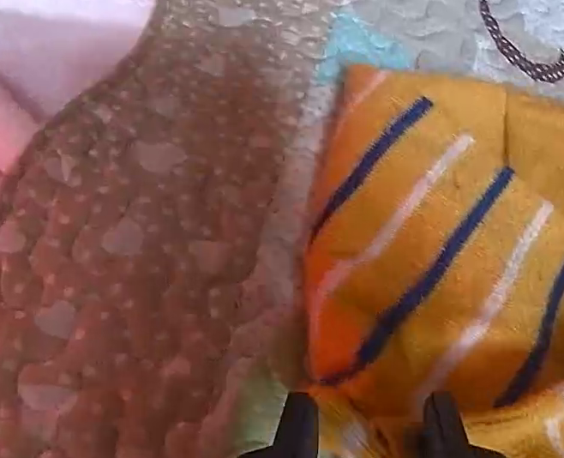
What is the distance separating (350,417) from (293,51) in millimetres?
168

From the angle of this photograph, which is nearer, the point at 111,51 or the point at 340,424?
the point at 340,424

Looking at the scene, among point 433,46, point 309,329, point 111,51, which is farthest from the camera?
point 433,46

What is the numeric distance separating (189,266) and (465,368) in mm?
89

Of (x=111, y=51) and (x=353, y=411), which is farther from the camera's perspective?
(x=111, y=51)

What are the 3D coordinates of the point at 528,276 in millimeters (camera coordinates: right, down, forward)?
(83, 15, 164)

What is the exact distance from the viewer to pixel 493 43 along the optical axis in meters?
0.264

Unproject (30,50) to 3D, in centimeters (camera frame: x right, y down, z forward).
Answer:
(-11.9, -8.3, 21.6)

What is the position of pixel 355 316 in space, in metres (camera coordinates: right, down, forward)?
(0.020, 0.024, 0.144)

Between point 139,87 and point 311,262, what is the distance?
4.11 inches

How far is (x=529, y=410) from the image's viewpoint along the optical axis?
4.68 inches

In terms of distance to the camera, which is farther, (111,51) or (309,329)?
(111,51)

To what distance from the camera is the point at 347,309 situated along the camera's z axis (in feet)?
0.478

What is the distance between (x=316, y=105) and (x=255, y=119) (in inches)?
1.13

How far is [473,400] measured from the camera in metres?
0.135

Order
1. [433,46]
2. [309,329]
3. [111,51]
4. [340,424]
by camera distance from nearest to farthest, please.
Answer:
[340,424] < [309,329] < [111,51] < [433,46]

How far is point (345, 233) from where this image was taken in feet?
0.530

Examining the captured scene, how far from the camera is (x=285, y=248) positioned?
0.176 m

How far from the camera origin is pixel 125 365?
0.143m

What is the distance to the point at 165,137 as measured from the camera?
0.627 feet

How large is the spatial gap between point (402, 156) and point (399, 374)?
0.078 meters

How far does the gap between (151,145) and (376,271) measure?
94 millimetres

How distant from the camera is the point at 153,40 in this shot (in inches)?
8.58
